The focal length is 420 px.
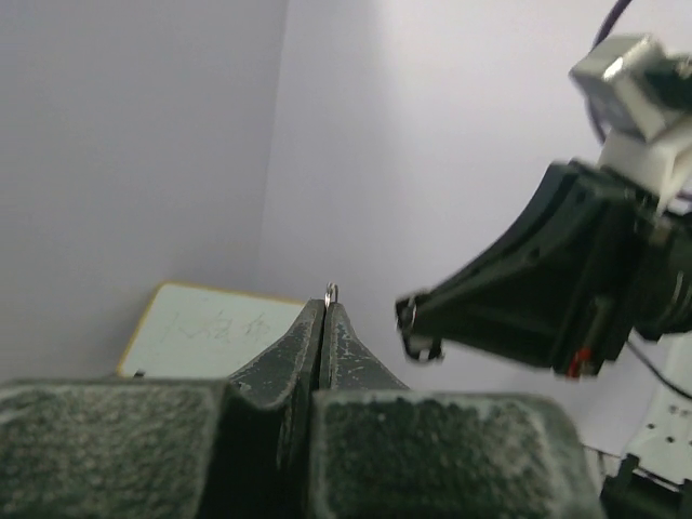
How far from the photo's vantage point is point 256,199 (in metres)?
0.955

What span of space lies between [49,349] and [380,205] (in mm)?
612

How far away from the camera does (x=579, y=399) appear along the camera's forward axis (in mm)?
715

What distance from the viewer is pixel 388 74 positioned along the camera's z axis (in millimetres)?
804

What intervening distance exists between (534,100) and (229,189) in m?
0.597

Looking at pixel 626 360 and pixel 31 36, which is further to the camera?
pixel 626 360

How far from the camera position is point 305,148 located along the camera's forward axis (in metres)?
0.907

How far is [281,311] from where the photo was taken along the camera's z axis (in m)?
0.812

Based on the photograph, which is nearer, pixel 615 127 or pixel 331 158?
pixel 615 127

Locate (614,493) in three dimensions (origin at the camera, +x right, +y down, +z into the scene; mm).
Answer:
(268, 230, 416)

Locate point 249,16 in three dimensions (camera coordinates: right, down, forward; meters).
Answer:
(-0.186, -0.477, 0.814)

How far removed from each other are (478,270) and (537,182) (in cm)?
55.9

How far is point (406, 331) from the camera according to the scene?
0.777ft

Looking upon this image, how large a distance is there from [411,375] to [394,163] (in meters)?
0.420

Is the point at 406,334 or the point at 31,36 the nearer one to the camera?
the point at 406,334

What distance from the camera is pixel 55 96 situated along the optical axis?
0.569m

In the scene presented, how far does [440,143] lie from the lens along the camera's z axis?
77.4cm
